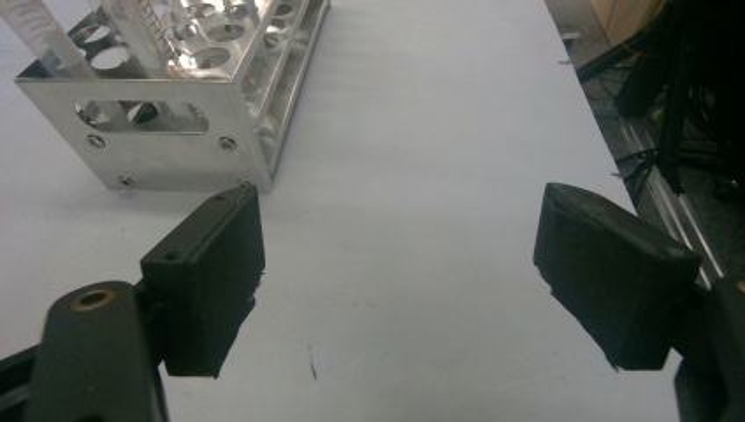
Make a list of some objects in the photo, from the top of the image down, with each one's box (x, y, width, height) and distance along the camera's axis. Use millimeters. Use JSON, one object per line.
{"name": "metal test tube rack", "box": [16, 0, 314, 192], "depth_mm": 178}
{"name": "clear plastic tube", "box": [0, 0, 90, 76], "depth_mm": 160}
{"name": "clear plastic tube", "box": [90, 0, 87, 70], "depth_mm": 162}

